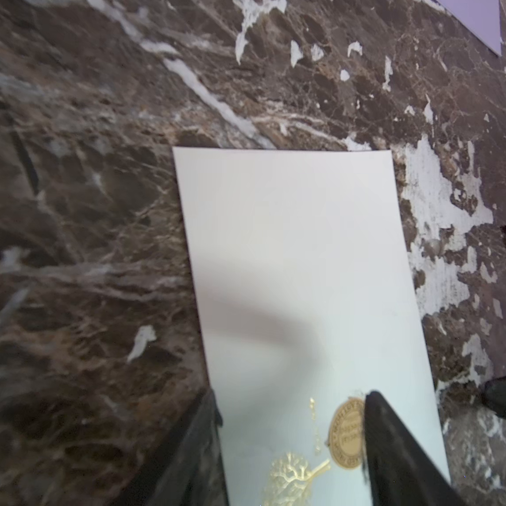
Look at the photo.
Q: How far sideways, vertically and forward or back is the gold seal at [346, 440] from the tool tip? Tell me briefly.
A: Head 2.4 centimeters right, 3.9 centimeters down and 1.3 centimeters forward.
